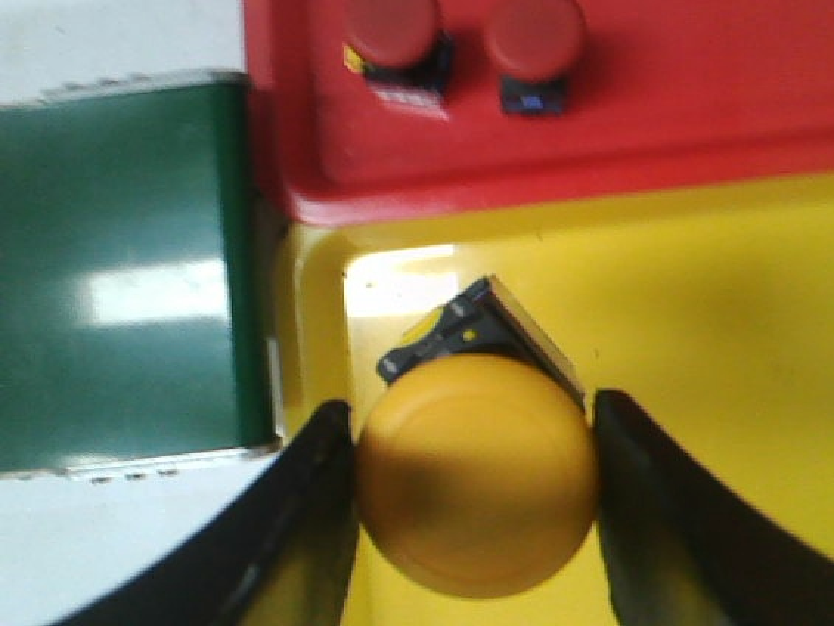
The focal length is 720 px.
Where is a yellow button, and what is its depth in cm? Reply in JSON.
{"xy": [476, 473], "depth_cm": 10.0}
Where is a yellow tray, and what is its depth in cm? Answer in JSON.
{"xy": [768, 360], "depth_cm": 33.0}
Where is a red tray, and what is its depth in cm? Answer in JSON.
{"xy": [738, 50], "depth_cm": 33.8}
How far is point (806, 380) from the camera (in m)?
0.33
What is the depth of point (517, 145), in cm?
34.4
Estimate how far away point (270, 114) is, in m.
0.32
